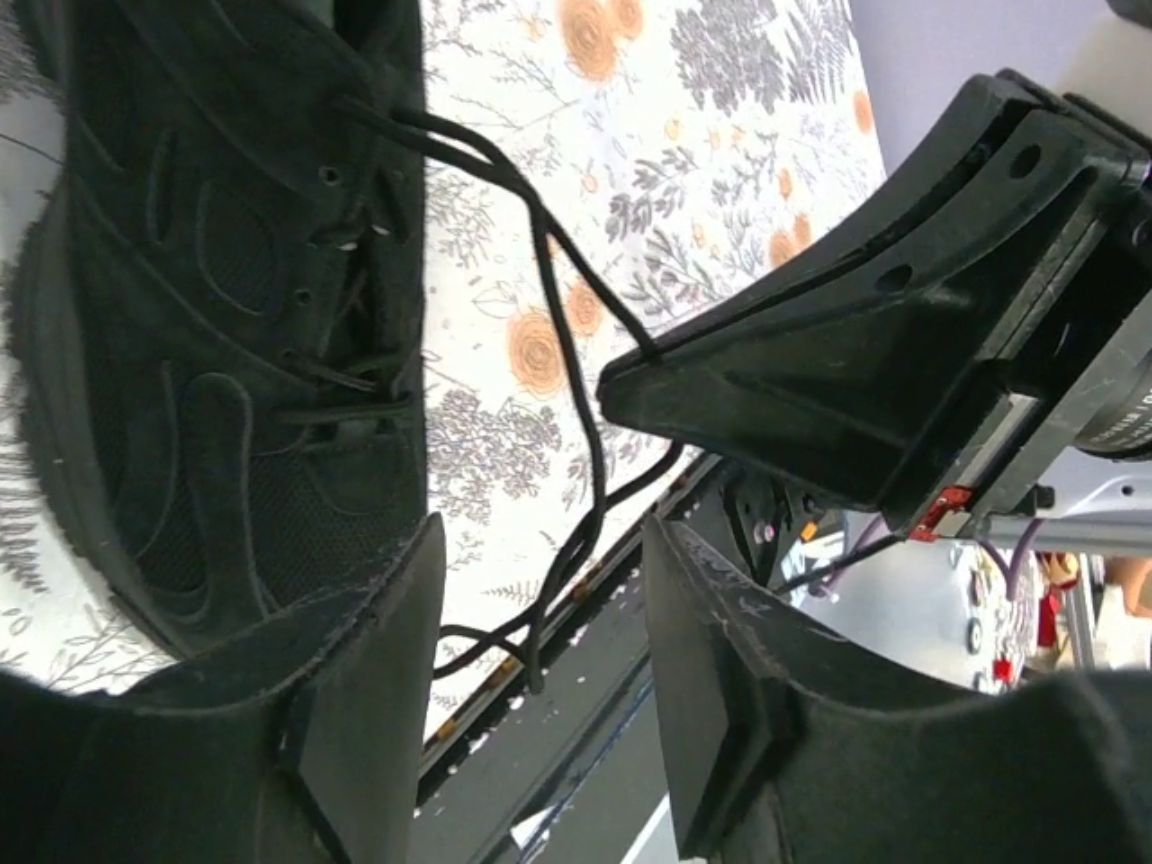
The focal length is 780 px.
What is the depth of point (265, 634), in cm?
9.0
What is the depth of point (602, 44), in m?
0.405
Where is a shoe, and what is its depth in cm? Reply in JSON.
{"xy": [220, 306], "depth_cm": 18.7}
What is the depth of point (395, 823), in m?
0.096
